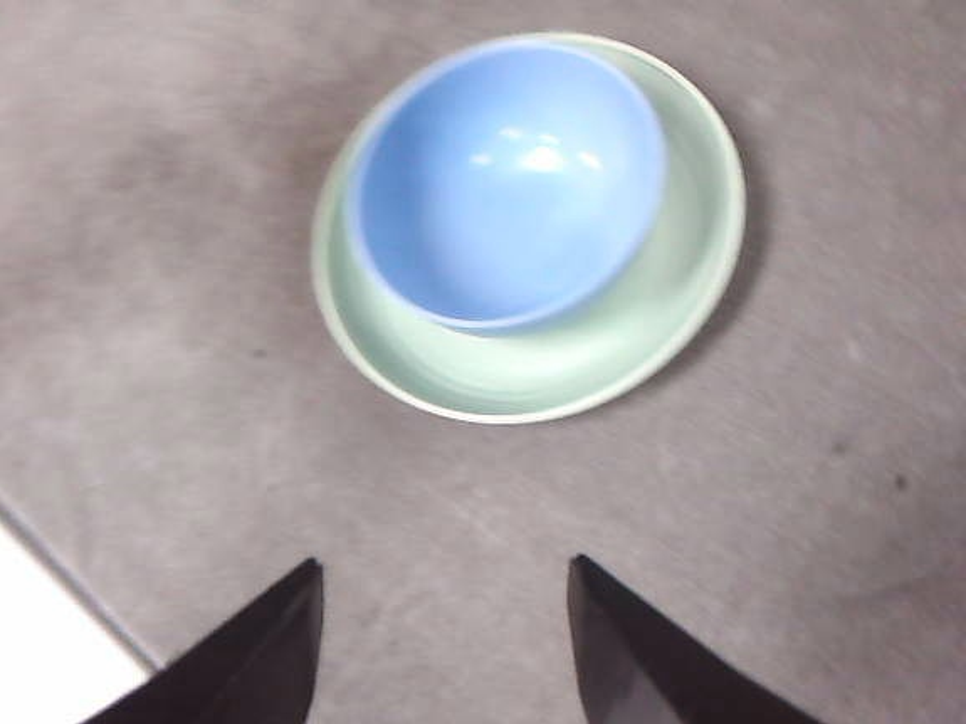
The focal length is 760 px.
### Is the width of the blue bowl located at (x=504, y=185) over 3 in?
(a) Yes
(b) No
a

### Picture-wise, is the green plate located at (x=556, y=370) up or down from the blue bowl located at (x=504, y=185)?
(a) down
(b) up
a

